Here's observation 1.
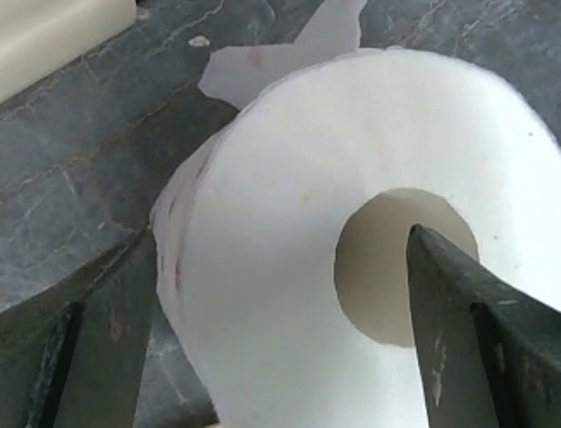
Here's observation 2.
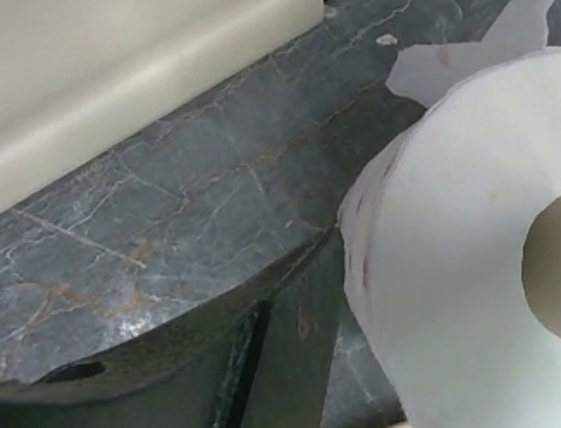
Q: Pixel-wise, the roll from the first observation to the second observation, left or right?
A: right
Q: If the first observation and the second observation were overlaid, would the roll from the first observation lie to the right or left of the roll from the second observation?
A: left
